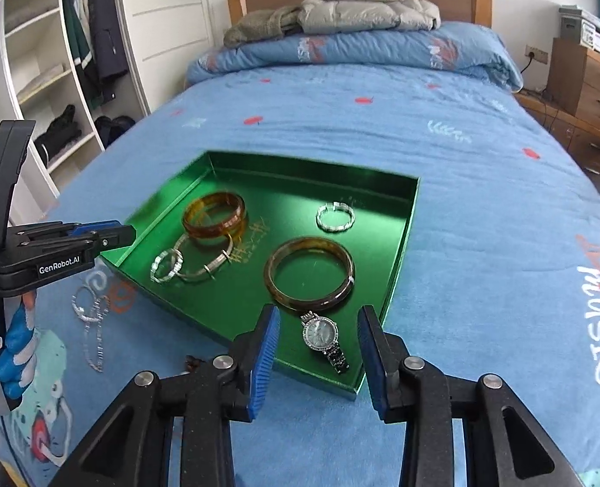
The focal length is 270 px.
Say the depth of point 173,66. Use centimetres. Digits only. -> 121.8
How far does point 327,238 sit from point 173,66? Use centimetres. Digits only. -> 163.0
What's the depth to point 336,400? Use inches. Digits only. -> 6.1
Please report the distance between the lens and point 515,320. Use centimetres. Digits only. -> 16.3
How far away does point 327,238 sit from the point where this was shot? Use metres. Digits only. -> 0.255
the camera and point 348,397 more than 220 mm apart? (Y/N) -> N
